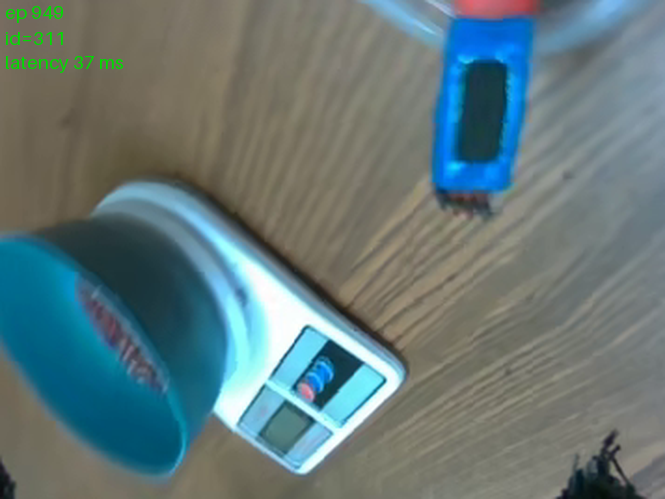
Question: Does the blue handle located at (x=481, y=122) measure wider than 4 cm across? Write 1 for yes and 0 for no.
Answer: 0

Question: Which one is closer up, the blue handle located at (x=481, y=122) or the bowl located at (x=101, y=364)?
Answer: the blue handle

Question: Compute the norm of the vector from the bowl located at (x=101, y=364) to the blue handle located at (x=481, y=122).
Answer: 34.5 cm

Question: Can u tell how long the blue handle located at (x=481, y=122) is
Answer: 4.5 cm

